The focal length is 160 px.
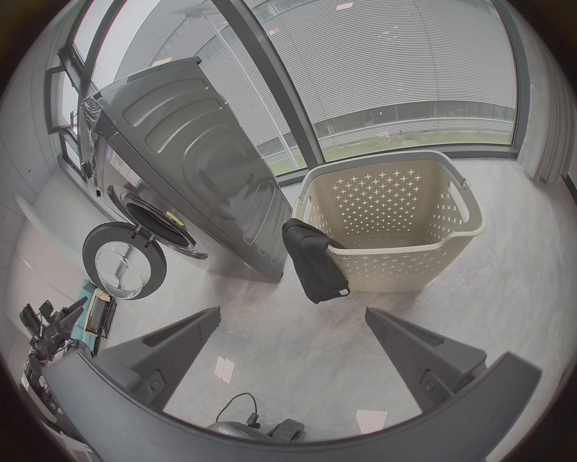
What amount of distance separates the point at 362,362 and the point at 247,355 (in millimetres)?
431

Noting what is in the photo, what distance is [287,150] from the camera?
0.93 metres

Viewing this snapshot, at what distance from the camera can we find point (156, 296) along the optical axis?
1.06 meters

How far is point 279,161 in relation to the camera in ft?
3.38

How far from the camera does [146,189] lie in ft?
0.84

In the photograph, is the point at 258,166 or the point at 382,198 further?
the point at 258,166

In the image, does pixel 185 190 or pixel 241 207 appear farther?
pixel 241 207

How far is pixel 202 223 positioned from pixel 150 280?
0.62 metres

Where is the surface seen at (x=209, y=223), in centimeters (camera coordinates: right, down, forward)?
(-20.1, -2.0, 37.2)

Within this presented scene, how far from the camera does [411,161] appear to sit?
30.7 cm

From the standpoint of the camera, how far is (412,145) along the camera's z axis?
0.69 meters

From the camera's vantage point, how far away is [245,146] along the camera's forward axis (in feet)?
1.64

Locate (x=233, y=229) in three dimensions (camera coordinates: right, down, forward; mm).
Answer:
(-160, -3, 443)

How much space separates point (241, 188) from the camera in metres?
0.47

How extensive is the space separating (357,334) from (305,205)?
16.99 inches

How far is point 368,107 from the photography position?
0.62m

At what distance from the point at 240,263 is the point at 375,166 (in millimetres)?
495

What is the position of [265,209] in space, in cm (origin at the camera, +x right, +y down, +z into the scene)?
(-8.7, -8.1, 58.3)

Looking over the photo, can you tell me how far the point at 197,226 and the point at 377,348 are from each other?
0.61 meters

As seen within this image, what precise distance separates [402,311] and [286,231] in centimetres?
44.5

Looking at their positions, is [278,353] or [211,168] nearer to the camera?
[211,168]

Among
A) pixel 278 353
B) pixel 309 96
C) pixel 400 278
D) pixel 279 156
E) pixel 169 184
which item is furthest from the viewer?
pixel 279 156

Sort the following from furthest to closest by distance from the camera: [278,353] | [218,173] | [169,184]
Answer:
1. [278,353]
2. [218,173]
3. [169,184]
